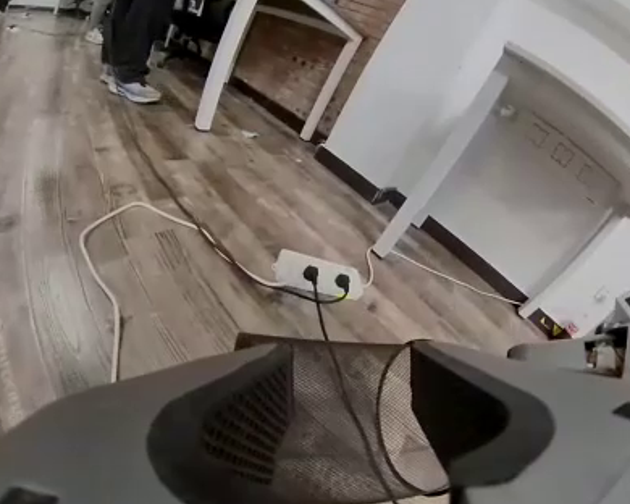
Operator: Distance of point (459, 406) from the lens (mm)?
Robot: Its depth is about 61 mm.
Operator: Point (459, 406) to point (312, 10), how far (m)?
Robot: Looks like 1.53 m.
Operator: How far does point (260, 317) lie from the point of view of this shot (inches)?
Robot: Somewhere near 19 in.
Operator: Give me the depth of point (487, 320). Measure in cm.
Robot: Depth: 83 cm.
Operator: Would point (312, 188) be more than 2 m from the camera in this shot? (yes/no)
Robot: no
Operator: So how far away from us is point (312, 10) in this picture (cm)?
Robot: Maybe 91 cm.
